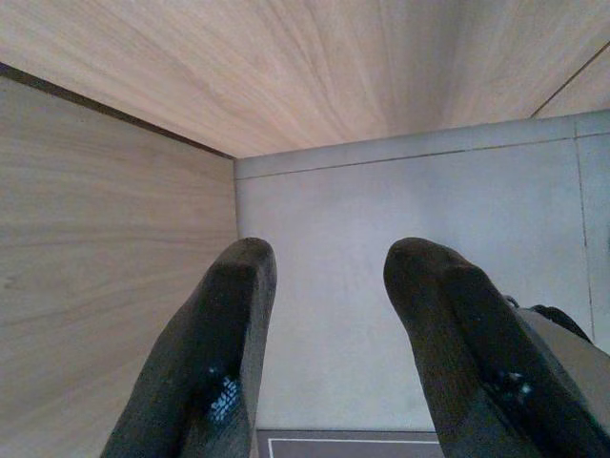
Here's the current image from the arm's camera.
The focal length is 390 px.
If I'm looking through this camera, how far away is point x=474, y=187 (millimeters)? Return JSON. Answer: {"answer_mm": 644}
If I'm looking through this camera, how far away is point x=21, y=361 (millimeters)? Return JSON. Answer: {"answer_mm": 323}
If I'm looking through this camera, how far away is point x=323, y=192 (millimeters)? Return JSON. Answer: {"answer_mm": 708}
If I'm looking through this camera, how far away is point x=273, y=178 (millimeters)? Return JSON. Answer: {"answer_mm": 733}
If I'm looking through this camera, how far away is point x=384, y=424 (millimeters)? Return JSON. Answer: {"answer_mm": 690}
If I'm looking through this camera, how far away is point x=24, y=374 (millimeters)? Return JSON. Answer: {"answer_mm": 325}
